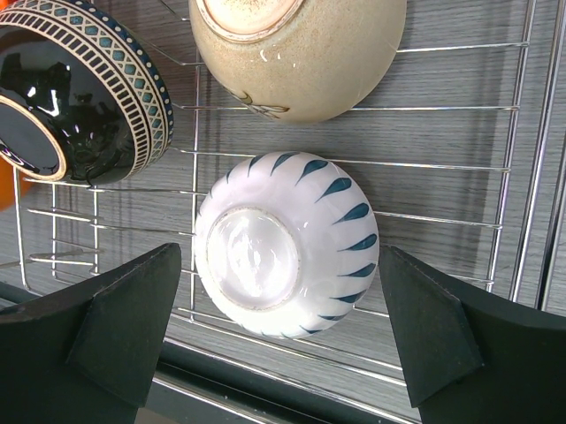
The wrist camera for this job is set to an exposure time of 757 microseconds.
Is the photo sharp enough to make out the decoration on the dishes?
Yes, the photo is clear enough to see the painted patterns.
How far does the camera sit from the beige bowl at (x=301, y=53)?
~154 mm
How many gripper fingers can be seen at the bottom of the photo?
Two fingers
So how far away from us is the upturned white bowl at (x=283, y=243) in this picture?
~167 mm
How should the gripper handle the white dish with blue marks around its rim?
Grip it gently and lift it slowly, since it looks smooth and breakable.
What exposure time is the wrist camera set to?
The exposure time is set to 757 microseconds.
